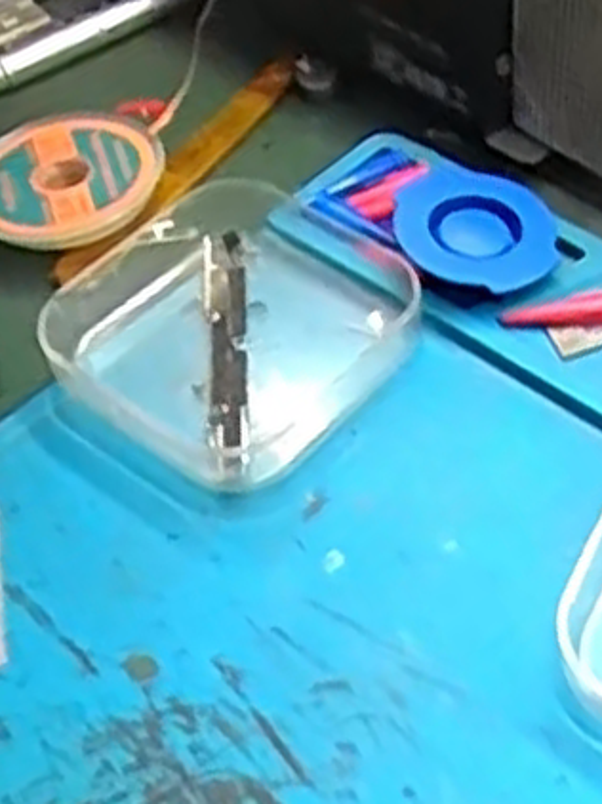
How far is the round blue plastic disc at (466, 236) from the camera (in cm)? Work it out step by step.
Opposite edges: (395, 206), (561, 255)
True size: about 3.7 cm
Apparent size = sqrt((561 - 395)^2 + (255 - 206)^2) = 173 px
Focal length: about 1300 px
Distance = focal length * true size / apparent size = 1300 * 3.7 / 173 = 27.8 cm
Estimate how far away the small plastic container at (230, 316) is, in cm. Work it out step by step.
Opposite edges: (124, 434), (355, 232)
True size: about 6.4 cm
Apparent size = sqrt((355 - 124)^2 + (434 - 232)^2) = 307 px
Distance = focal length * true size / apparent size = 1300 * 6.4 / 307 = 27.1 cm
